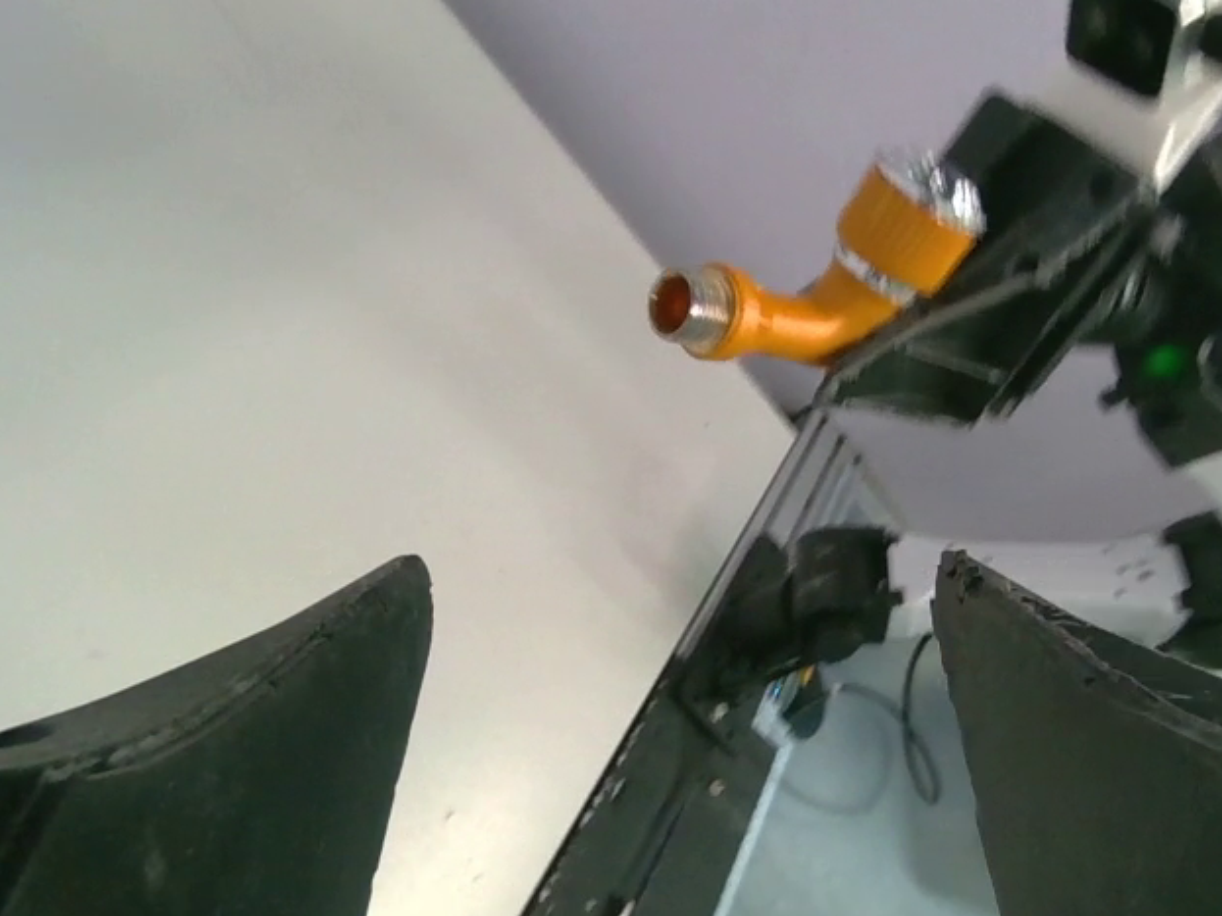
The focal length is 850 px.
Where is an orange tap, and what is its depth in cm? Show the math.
Pixel: (909, 224)
Opposite edges: (684, 348), (976, 195)
Span in pixels = sqrt((976 - 684)^2 + (348 - 195)^2) = 330 px
Real span ≈ 9.7 cm
Distance from the camera = focal length * real span / span in pixels = 850 * 9.7 / 330 = 25.0 cm
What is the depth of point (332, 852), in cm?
10.7
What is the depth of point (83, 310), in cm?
44.6
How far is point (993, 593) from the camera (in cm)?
12.3
